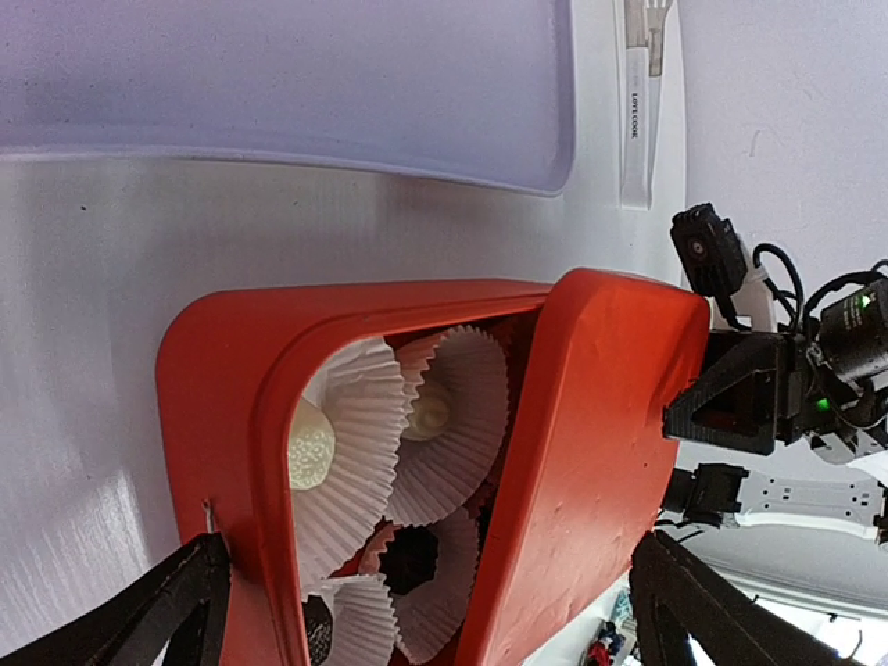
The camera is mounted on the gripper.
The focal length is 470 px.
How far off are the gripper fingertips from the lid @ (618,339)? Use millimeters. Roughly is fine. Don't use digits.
one hundred five millimetres
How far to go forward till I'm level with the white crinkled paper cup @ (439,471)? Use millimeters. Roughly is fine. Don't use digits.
seventy-four millimetres
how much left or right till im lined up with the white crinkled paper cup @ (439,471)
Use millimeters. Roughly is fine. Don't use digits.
three millimetres to the right
